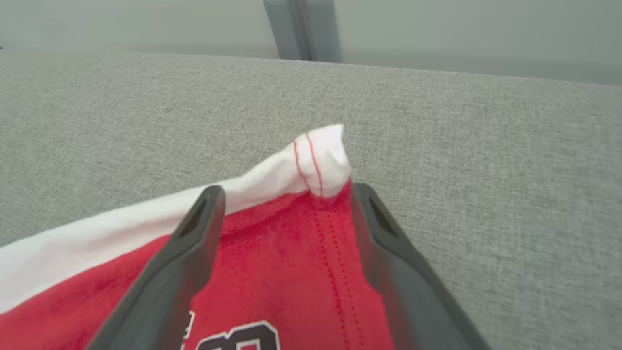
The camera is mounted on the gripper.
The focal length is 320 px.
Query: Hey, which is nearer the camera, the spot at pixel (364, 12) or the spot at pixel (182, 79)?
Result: The spot at pixel (182, 79), I think.
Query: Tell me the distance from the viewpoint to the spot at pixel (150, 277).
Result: That's 2.7 inches.
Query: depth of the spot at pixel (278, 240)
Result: The spot at pixel (278, 240) sits about 5.6 inches away.
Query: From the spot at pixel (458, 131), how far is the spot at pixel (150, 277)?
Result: approx 6.3 inches
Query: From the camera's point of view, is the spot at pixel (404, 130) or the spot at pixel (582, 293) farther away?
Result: The spot at pixel (404, 130) is deeper.
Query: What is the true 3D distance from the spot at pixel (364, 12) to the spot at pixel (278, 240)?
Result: I'd say 15.7 inches.
